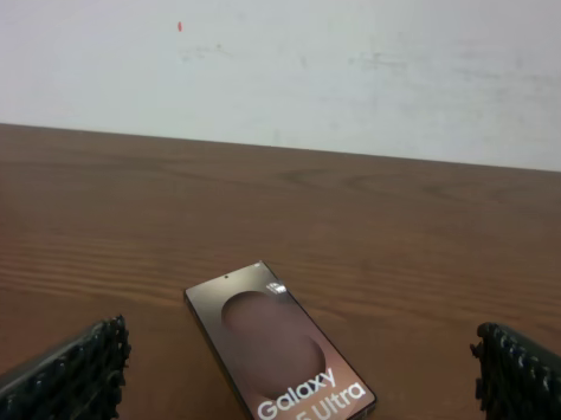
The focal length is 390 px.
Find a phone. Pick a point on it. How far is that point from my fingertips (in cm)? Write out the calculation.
Where the fingertips would meet: pixel (308, 343), depth ≈ 9.5 cm
Phone: pixel (294, 380), depth ≈ 25.9 cm
Forward = object depth − fingertip depth = 25.9 − 9.5 = 16.4 cm
Right of the fingertips ≈ -1.1 cm
Down from the fingertips ≈ 8.3 cm
Total distance = √(forward² + right² + down²) = √(16.4² + (-1.1)² + 8.3²) = 18.4 cm
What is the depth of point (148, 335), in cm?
29.0
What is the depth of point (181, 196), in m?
0.460
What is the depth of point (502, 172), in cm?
60.9
